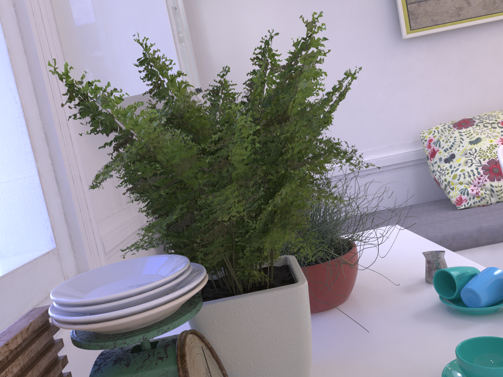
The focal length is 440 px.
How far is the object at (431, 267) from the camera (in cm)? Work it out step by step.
Endpoints: (432, 250), (432, 283)
Real size ≈ 7.1 cm
Size in the image = 283 - 250 = 33 px
Distance = focal length · real size / size in the image = 440 · 7.1 / 33 = 94.7 cm
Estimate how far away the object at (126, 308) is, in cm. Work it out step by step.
Endpoints: (49, 316), (207, 274)
Real size ≈ 17.4 cm
Size in the image = √((207 - 49)² + (316 - 274)²) = 163 px
Distance = focal length · real size / size in the image = 440 · 17.4 / 163 = 47.0 cm
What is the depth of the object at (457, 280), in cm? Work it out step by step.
Endpoints: (433, 277), (480, 272)
Real size ≈ 8.6 cm
Size in the image = √((480 - 433)² + (277 - 272)²) = 47 px
Distance = focal length · real size / size in the image = 440 · 8.6 / 47 = 80.5 cm
